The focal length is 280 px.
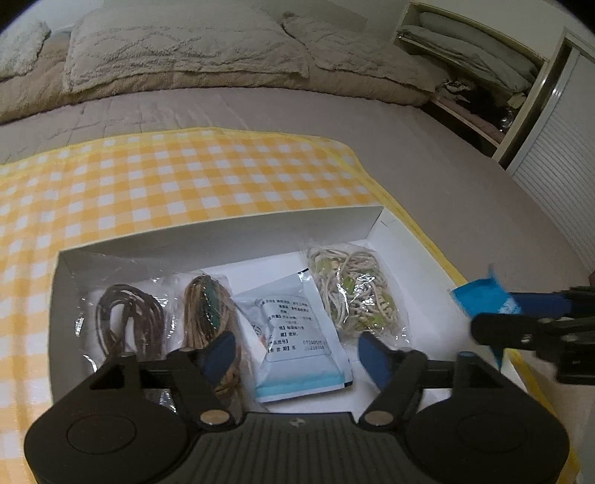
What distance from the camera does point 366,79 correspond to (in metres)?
0.81

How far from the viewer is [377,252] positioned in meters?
0.31

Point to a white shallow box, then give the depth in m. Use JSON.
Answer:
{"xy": [223, 235], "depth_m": 0.213}

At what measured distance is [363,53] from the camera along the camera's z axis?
778 mm

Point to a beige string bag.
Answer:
(353, 294)

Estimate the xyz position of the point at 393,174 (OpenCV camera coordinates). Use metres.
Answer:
(0.183, -0.184, 0.482)

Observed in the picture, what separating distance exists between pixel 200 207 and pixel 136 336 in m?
0.16

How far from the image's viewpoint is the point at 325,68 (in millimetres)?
718

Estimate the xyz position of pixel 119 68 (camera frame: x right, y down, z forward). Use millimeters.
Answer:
(-405, -465, 405)

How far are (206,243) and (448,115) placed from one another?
1359 mm

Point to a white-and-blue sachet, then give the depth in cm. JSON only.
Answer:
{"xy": [298, 335], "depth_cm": 17.7}

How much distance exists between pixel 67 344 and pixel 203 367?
0.353 feet

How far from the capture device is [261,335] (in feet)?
0.64

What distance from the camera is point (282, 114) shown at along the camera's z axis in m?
0.53

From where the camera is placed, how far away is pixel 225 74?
57.1 cm

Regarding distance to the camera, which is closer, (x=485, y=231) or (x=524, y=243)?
(x=485, y=231)

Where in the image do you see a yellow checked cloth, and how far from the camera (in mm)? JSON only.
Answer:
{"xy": [186, 179], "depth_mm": 299}

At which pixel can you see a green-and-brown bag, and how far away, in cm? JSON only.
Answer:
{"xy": [208, 302], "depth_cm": 18.9}

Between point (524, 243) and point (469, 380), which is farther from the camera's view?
point (524, 243)

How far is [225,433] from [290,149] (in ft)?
1.41

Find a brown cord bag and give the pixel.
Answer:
(128, 317)

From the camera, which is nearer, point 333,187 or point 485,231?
point 333,187

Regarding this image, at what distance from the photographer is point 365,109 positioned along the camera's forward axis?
30.14 inches
